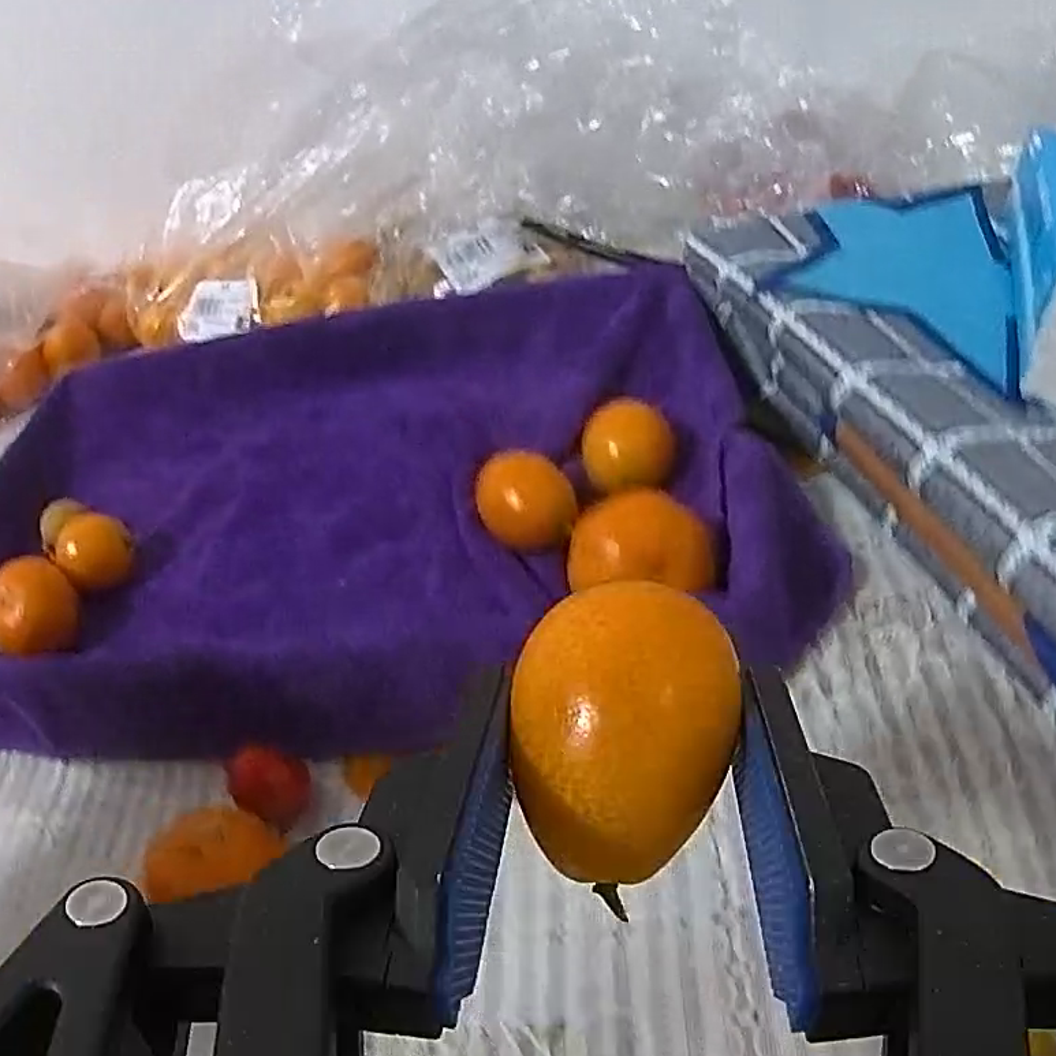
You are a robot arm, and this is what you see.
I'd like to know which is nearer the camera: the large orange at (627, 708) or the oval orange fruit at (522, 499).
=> The large orange
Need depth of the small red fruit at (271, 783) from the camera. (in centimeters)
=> About 20.4 centimeters
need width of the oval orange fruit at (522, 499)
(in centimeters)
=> About 3.5 centimeters
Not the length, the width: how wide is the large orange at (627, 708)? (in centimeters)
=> About 3.1 centimeters
